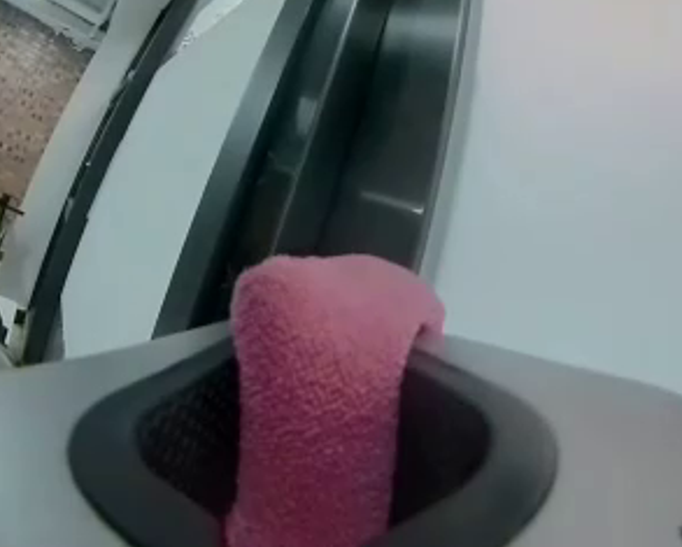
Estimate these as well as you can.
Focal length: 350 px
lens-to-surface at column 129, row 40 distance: 191.1 centimetres
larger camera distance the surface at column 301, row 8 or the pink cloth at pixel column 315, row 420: The surface at column 301, row 8
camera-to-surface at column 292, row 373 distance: 8.4 centimetres
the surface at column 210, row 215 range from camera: 24.9 centimetres
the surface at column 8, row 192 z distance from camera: 248.4 centimetres
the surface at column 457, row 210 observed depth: 19.3 centimetres
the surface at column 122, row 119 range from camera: 137.1 centimetres
